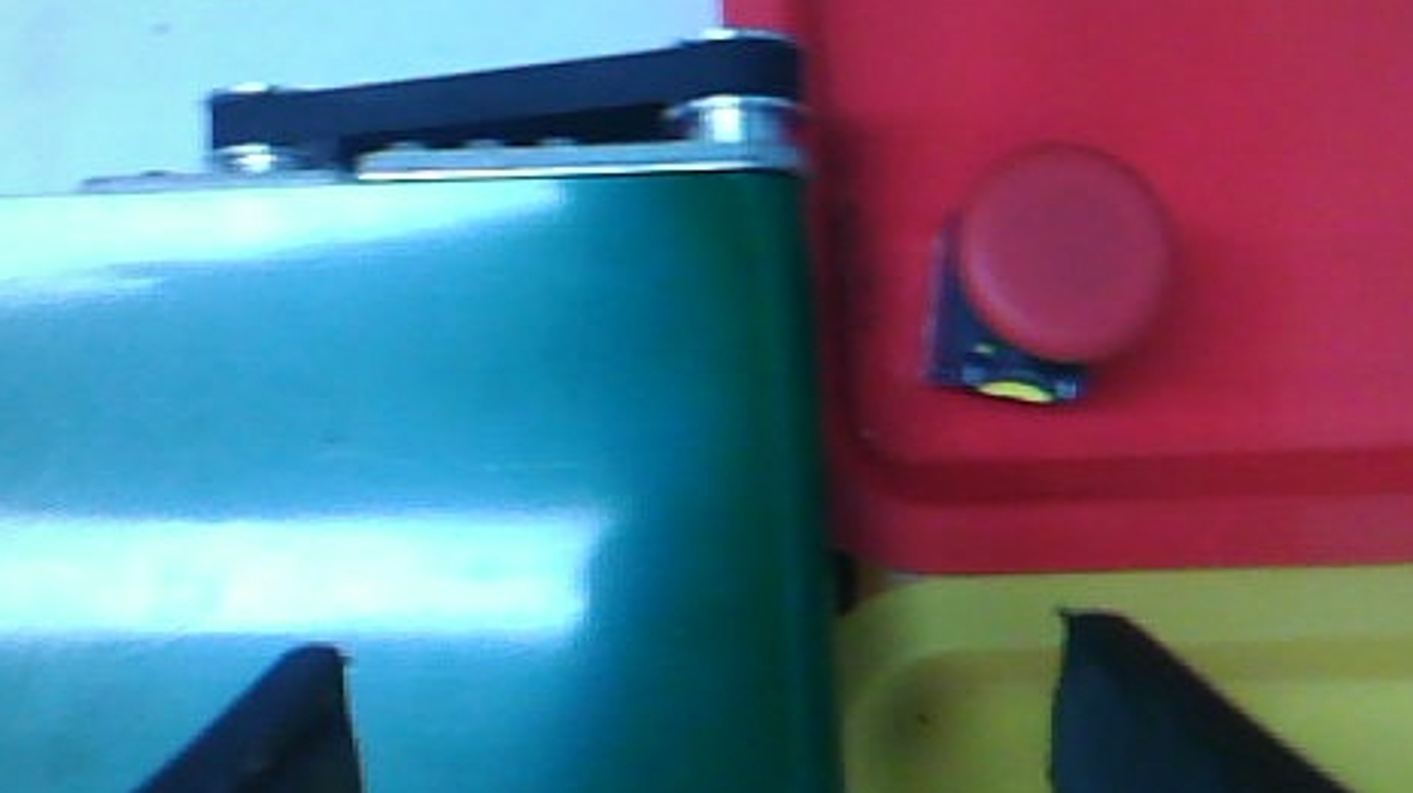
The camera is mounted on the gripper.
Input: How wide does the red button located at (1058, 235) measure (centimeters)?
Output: A gripper closing on the red button located at (1058, 235) needs an opening of about 3.8 centimeters.
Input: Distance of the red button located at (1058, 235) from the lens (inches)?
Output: The estimated depth of the red button located at (1058, 235) from the camera is 10.4 inches.
